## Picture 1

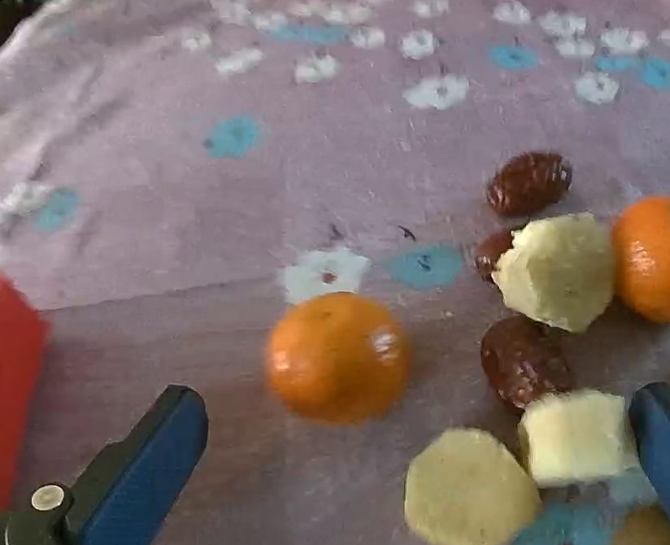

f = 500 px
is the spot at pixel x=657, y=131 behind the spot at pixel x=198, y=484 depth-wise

Yes

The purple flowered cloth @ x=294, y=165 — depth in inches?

7.3

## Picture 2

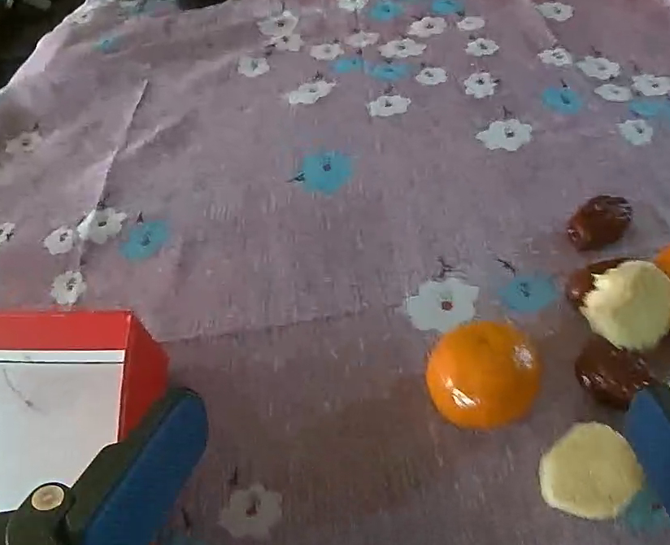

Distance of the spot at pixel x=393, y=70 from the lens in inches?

10.2

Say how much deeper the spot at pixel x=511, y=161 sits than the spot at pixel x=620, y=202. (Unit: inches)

1.4

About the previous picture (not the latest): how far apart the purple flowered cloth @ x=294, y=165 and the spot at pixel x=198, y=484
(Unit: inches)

4.6

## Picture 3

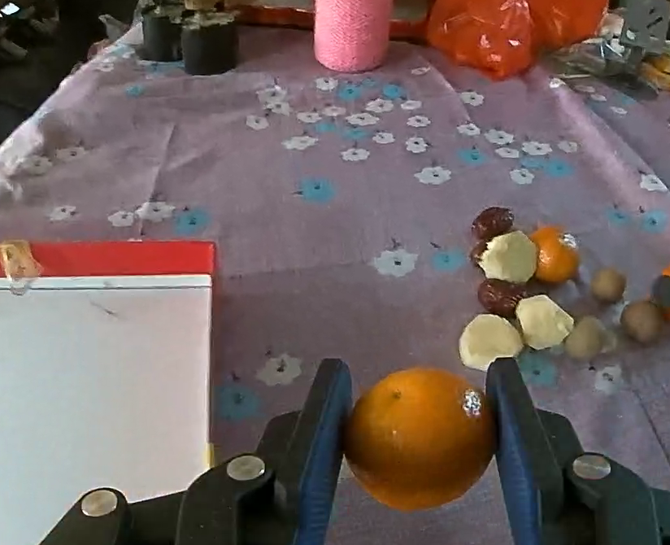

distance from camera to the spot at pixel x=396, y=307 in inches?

10.5

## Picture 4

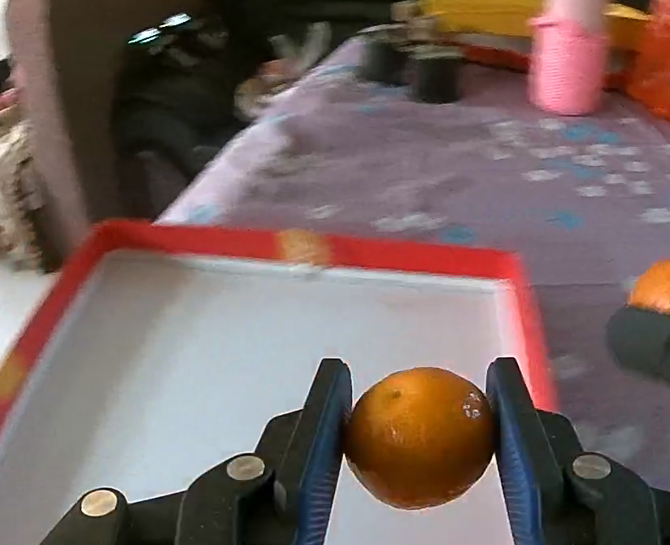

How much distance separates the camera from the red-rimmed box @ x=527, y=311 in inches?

9.3

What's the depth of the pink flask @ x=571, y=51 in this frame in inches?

17.2

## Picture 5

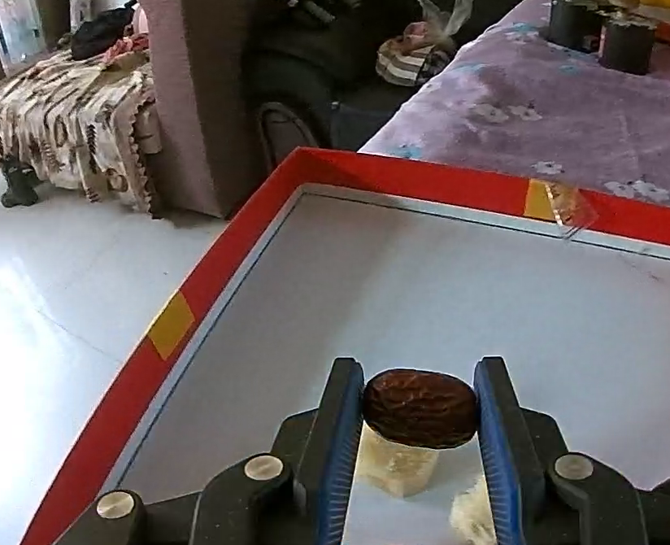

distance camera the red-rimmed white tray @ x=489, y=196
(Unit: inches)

9.5

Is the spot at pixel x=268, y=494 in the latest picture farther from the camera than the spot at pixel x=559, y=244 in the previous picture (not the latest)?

No

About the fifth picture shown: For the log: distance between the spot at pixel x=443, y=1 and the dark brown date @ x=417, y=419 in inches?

60.5

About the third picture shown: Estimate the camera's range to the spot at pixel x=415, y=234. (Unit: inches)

12.2

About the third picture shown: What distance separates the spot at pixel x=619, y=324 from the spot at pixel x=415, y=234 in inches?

5.4

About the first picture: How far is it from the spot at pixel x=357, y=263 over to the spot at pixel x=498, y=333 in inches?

2.1

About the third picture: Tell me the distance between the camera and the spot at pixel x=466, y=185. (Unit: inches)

13.7

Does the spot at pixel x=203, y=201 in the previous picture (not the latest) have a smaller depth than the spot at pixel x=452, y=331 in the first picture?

No

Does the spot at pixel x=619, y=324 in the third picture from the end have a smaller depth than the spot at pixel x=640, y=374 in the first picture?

No

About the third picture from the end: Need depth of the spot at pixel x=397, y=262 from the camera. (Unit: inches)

11.5

